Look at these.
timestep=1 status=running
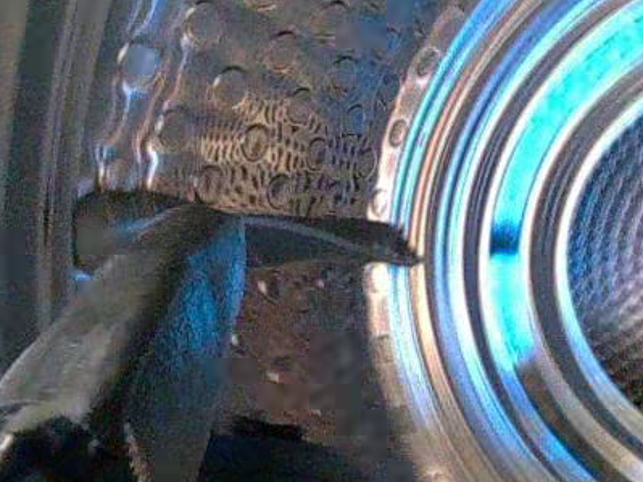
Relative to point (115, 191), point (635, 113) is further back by 7.8 in.
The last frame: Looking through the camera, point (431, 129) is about 20.6 in away.
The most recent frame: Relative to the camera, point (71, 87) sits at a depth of 9.5 in.
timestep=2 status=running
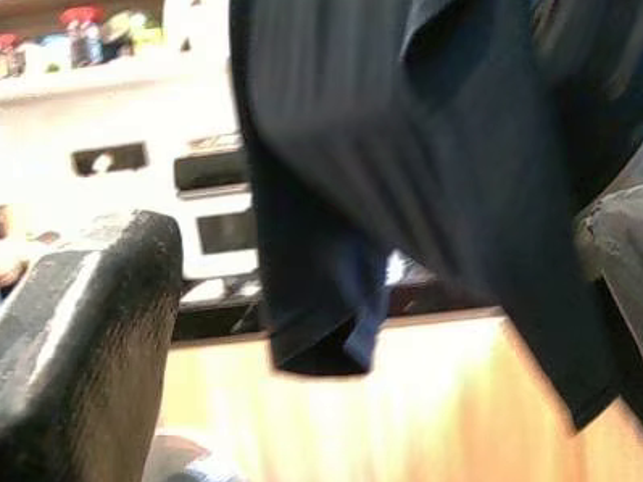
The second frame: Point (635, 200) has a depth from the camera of 3.6 in.
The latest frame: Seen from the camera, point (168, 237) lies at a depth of 3.4 in.
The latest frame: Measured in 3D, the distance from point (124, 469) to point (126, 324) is 0.7 in.
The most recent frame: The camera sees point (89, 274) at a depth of 2.8 in.
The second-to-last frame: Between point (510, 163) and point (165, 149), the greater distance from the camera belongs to point (510, 163).
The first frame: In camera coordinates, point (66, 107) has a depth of 9.4 in.
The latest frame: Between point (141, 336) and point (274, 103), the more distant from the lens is point (274, 103).
